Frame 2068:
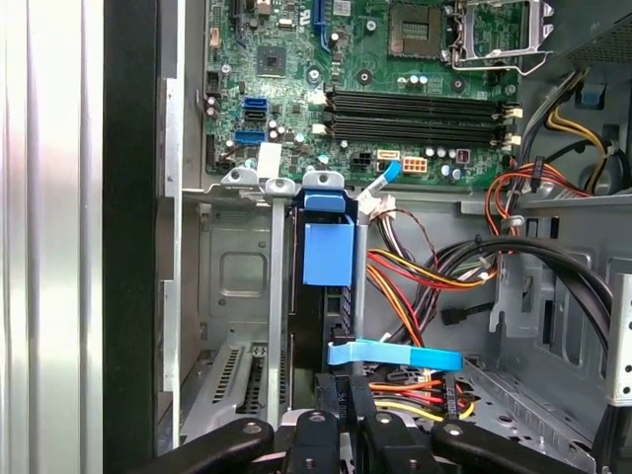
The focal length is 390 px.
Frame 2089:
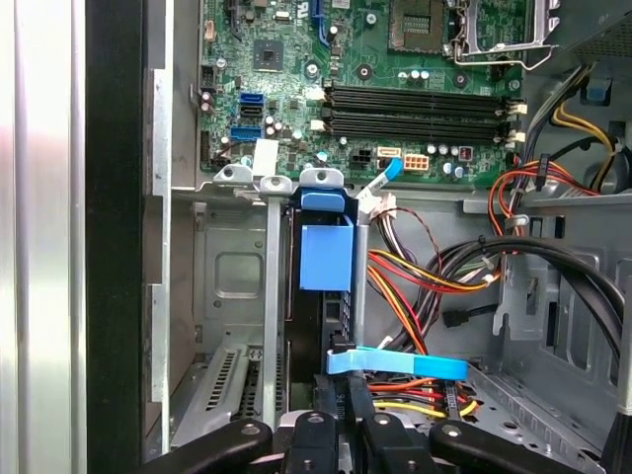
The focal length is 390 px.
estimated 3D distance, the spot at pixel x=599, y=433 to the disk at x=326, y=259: 20 cm.
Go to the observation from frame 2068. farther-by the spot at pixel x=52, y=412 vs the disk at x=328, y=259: 15 cm.
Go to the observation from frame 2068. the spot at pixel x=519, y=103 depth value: 30 cm.
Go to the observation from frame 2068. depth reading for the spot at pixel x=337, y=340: 16 cm.
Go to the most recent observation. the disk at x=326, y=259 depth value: 16 cm.
